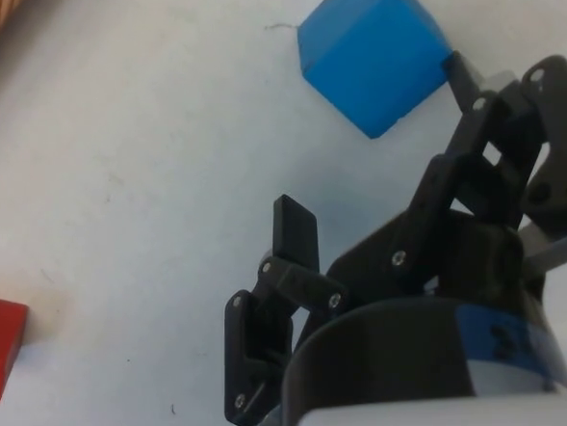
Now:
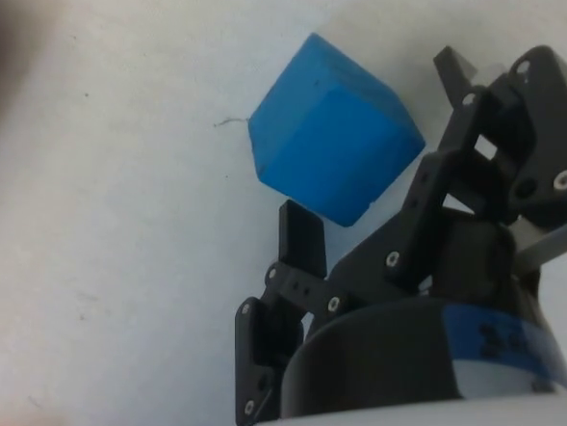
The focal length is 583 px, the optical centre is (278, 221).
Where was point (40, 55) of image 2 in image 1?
out of view
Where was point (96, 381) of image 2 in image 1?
[107, 265]
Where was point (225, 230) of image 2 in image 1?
[255, 136]
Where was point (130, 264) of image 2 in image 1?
[161, 154]
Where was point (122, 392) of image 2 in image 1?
[129, 281]
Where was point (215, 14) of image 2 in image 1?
out of view
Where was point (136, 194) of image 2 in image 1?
[179, 83]
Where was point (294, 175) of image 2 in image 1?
[335, 77]
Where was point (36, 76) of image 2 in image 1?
out of view
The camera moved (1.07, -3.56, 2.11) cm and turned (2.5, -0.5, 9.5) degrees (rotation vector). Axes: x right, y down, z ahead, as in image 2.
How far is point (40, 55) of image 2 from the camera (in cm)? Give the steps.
Same point in image 1: out of view, so can't triangulate
Depth ≈ 23.9 cm
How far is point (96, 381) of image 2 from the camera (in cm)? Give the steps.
Same point in image 1: (107, 265)
Lens distortion: small
Without the rotation = (107, 265) rotated by (-2.5, 0.5, -9.5) degrees = (123, 318)
Parallax in y = 318 − 381 = -63 px
Pixels from centre = 318 − 221 = 97 px
Depth = (focal length × move down − pixels from centre × move ahead) / parallax = (583 × (-3.56) − 97 × 2.11) / (-63) = (-2075.48 − 204.67) / (-63) = -2280.15 / (-63) = 36.2 cm
